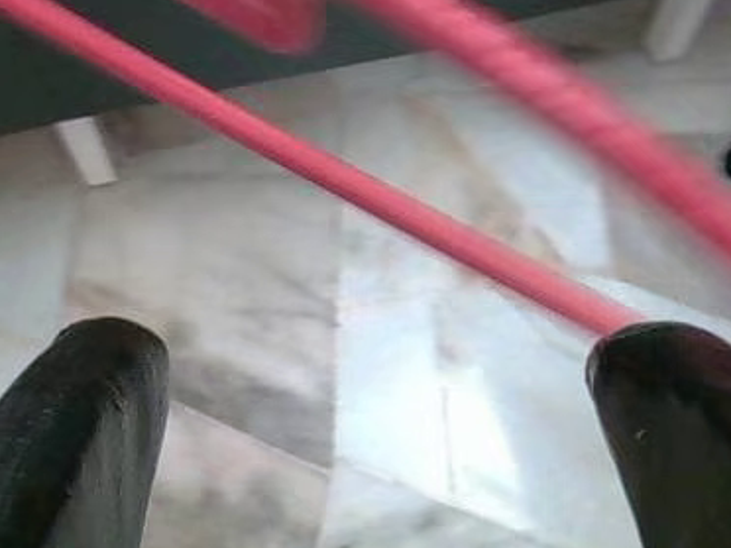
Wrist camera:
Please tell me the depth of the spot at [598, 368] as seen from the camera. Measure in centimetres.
10.3 centimetres.
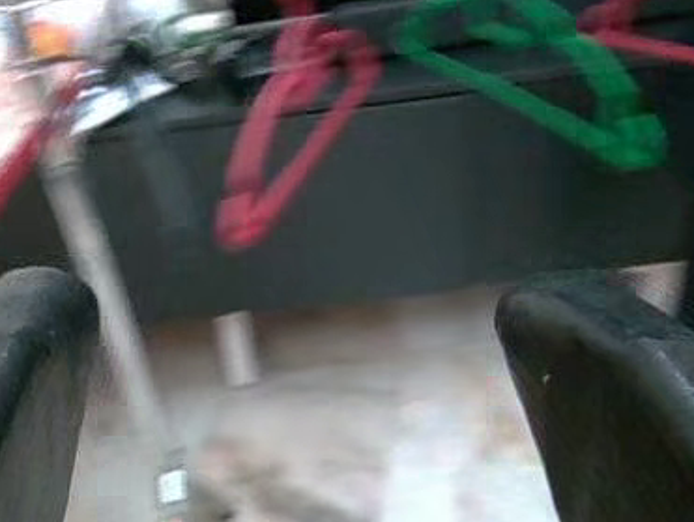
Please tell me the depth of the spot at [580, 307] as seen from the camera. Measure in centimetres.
8.9 centimetres.
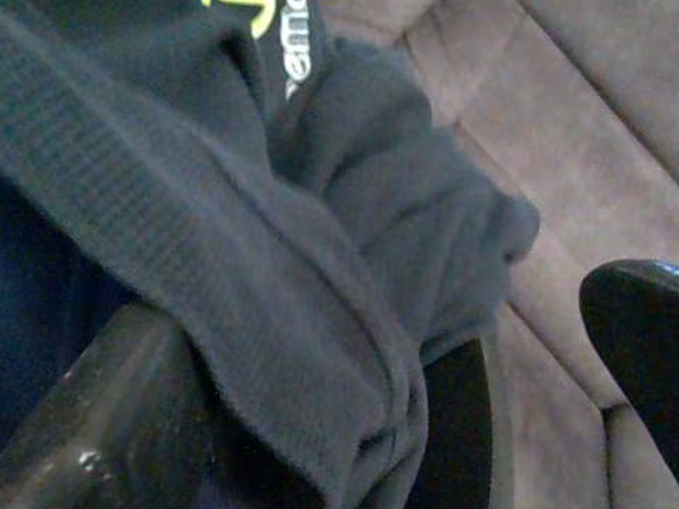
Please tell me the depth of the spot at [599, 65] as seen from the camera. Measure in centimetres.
79.8 centimetres.
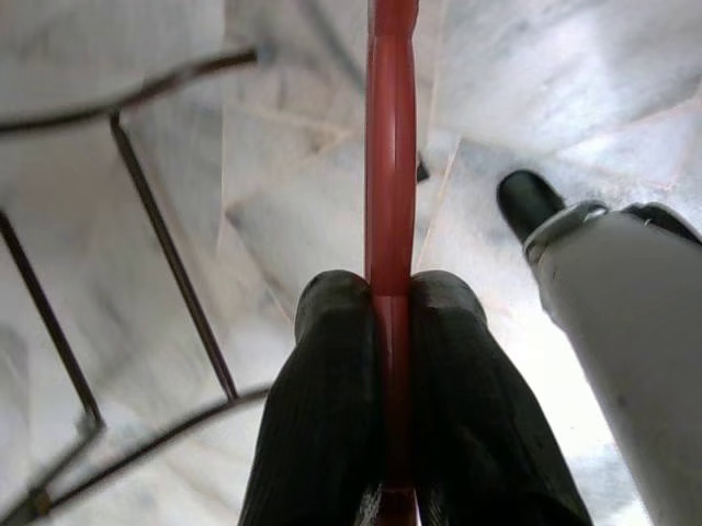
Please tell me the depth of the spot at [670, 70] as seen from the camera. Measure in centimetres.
51.9 centimetres.
